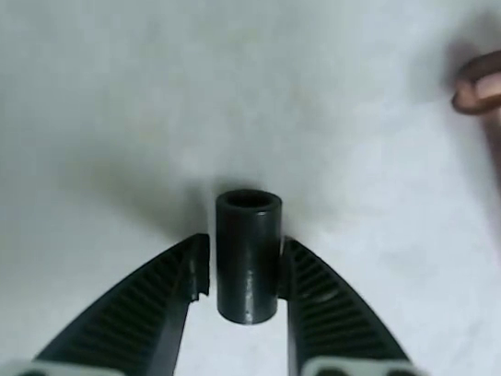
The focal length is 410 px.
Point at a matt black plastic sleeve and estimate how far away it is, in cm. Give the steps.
Pixel: (247, 256)
Edge pixels: (249, 189), (249, 324)
Size in the image = 324 − 189 = 135 px
Real size ≈ 4.0 cm
Depth = focal length × real size ÷ size in the image = 410 × 4.0 ÷ 135 = 12.1 cm
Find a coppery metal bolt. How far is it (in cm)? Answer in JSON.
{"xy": [487, 78], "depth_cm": 9.8}
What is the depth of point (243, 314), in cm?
12.0
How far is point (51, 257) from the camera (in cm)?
12.4
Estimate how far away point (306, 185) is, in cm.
11.9
